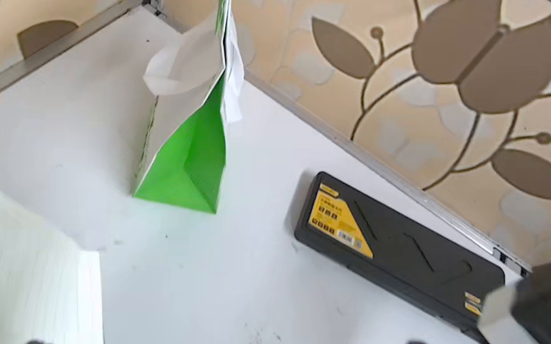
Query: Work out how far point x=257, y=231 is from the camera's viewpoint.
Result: 502 millimeters
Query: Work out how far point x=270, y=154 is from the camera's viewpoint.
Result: 566 millimeters
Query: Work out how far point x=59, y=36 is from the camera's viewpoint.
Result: 564 millimeters
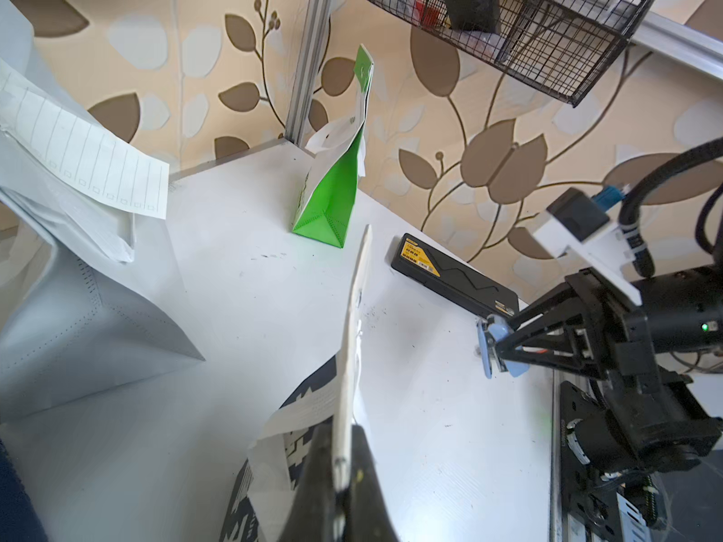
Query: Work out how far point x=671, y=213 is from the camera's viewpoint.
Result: 546 millimeters
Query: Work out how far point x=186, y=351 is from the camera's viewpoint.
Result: 316 millimeters
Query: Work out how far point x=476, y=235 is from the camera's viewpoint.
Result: 713 millimeters
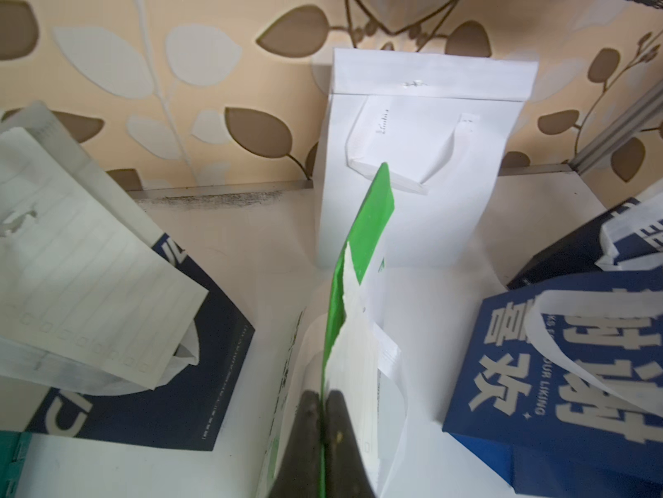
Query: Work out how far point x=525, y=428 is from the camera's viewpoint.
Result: 259 millimeters
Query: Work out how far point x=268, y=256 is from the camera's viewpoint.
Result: 406 millimeters
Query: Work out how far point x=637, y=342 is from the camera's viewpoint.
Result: 251 millimeters
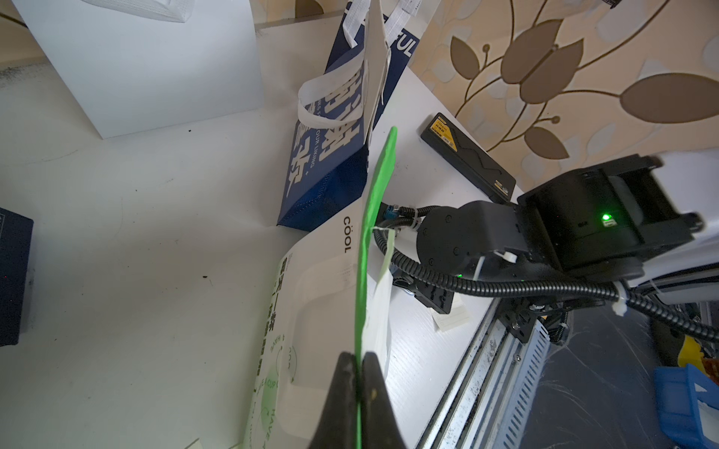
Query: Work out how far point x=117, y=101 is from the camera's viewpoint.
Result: 316 millimeters
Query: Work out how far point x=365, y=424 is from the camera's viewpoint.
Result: 65 millimeters
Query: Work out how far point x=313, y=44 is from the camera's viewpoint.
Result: 575 millimeters
